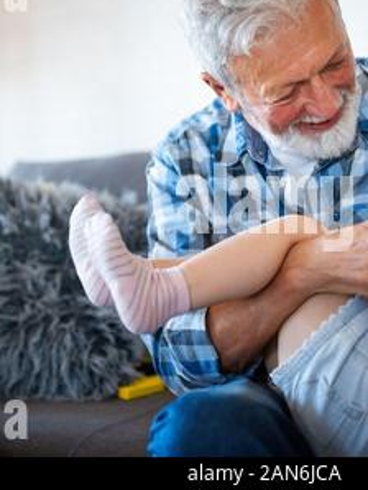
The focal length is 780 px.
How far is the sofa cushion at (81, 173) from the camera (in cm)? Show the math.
Opposite edges: (13, 165), (145, 176)
Physical size ≈ 28.7 cm
Apparent size = √((145 - 13)² + (176 - 165)²) = 132 px
Depth = focal length × physical size / apparent size = 780 × 28.7 / 132 = 169.6 cm
